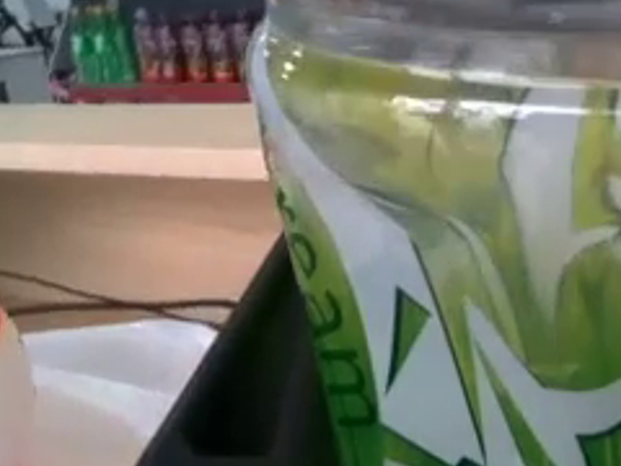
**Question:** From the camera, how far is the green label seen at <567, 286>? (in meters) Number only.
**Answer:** 0.072

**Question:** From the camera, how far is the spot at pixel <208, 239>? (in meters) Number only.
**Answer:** 0.720

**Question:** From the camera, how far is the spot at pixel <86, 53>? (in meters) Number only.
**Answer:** 2.191

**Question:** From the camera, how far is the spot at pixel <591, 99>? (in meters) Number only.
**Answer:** 0.066

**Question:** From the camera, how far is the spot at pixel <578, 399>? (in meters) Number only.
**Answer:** 0.076

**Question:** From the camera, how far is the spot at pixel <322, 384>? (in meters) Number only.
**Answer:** 0.093

